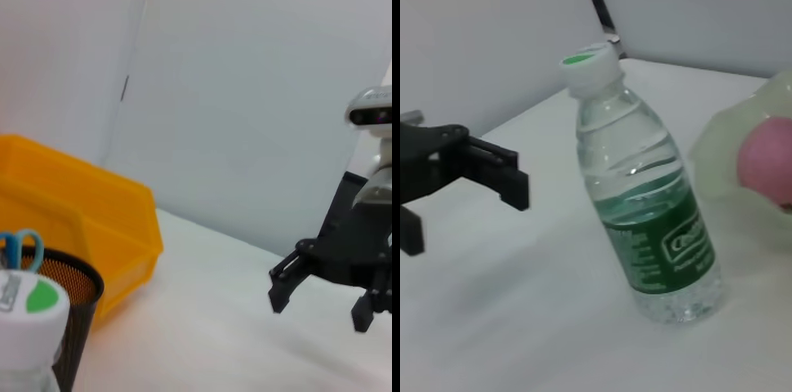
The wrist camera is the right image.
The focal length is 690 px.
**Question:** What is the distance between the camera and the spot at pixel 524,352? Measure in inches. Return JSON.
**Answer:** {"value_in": 18.5}

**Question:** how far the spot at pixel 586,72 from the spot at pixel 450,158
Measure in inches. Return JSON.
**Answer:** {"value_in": 3.7}

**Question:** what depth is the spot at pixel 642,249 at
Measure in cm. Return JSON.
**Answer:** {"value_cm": 40.6}

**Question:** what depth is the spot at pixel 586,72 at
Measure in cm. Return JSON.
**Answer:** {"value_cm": 36.8}

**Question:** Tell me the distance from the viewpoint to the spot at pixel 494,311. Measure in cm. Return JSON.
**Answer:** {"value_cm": 52.9}

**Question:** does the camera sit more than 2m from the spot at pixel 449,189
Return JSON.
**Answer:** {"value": false}

